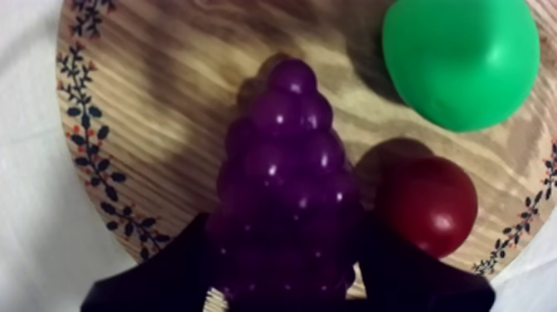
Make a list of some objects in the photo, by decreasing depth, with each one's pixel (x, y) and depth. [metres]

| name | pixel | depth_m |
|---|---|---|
| round wooden board | [149, 93] | 0.138 |
| red plastic ball | [431, 202] | 0.119 |
| green plastic fruit | [462, 65] | 0.086 |

